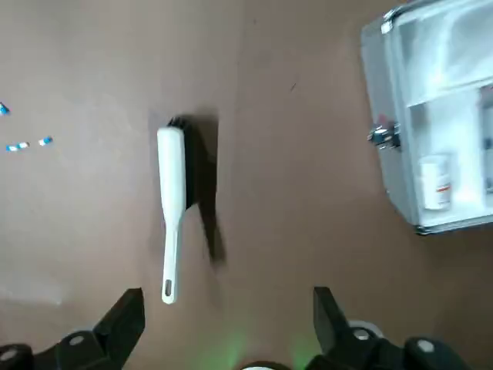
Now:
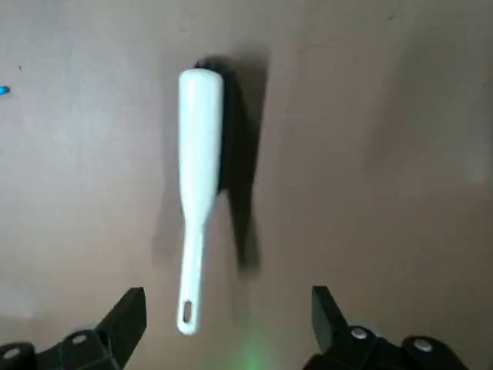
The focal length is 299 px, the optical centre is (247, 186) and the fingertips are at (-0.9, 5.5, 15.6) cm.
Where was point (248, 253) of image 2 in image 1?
[216, 250]
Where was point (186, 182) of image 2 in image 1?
[165, 200]
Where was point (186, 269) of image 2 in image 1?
[166, 257]
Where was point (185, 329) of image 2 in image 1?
[167, 300]
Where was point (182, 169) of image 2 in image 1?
[162, 191]
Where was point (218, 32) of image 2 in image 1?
[184, 98]
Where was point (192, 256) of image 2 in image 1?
[170, 249]
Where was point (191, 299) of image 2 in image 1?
[171, 279]
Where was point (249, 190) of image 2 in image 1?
[214, 204]
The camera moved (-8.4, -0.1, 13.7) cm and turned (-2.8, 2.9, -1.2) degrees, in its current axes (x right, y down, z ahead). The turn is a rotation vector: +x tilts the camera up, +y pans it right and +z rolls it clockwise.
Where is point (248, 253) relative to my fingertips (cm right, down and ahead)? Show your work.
Same point in image 1: (216, 250)
Lens distortion: small
With the camera's turn undone = (216, 250) rotated by (2.8, -2.9, 1.2) degrees = (200, 234)
Disparity in x = 200 - 248 = -48 px
Pixels from centre = 200 - 247 = -47 px
Depth = (focal length * move right - pixels from centre * move ahead) / disparity = (299 * (-8.4) - (-47) * 13.7) / (-48) = (-2511.6 - (-643.9)) / (-48) = -1867.7 / (-48) = 38.9 cm
Right of the camera = (x - centre x) * depth / focal length = (248 - 247) * 38.9 / 299 = 0.1 cm
Down from the camera = (y - centre y) * depth / focal length = (253 - 186) * 38.9 / 299 = 8.7 cm
From the fingertips = (right, down, depth) - fingertips = (0.1, 8.7, 38.9) - (-0.9, 5.5, 15.6) = (1.0, 3.2, 23.3) cm
Between the fingers? no
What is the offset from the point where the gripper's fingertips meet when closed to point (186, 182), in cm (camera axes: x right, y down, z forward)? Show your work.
Same point in image 1: (165, 200)
Lens distortion: small
With the camera's turn undone = (165, 200) rotated by (2.8, -2.9, 1.2) degrees = (148, 184)
Disparity in x = 148 - 186 = -38 px
Pixels from centre = 148 - 247 = -99 px
Depth = (focal length * move right - pixels from centre * move ahead) / disparity = (299 * (-8.4) - (-99) * 13.7) / (-38) = (-2511.6 - (-1356.3)) / (-38) = -1155.3 / (-38) = 30.4 cm
Right of the camera = (x - centre x) * depth / focal length = (186 - 247) * 30.4 / 299 = -6.2 cm
Down from the camera = (y - centre y) * depth / focal length = (182 - 186) * 30.4 / 299 = -0.4 cm
From the fingertips = (right, down, depth) - fingertips = (-6.2, -0.4, 30.4) - (-0.9, 5.5, 15.6) = (-5.3, -5.9, 14.8) cm
Between the fingers? no
